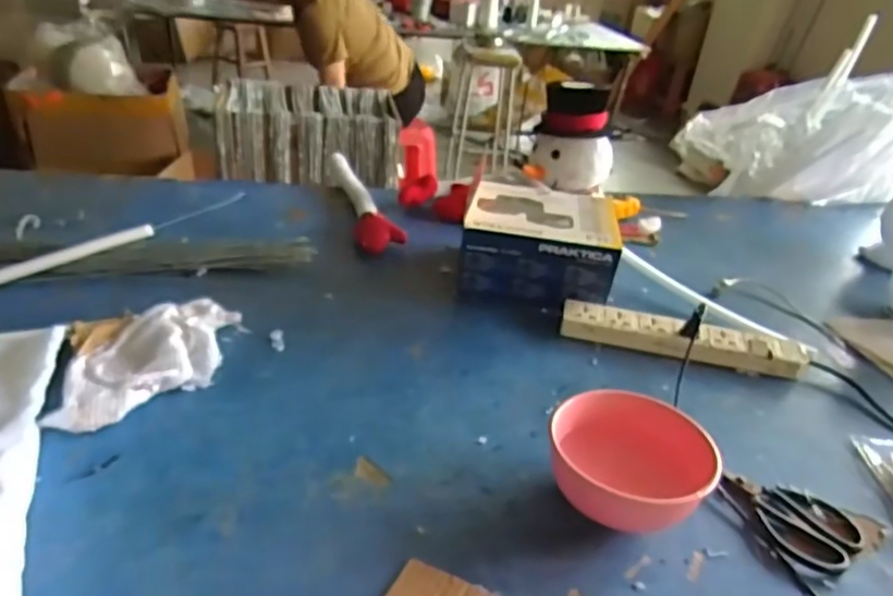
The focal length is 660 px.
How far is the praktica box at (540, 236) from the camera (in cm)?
96.5
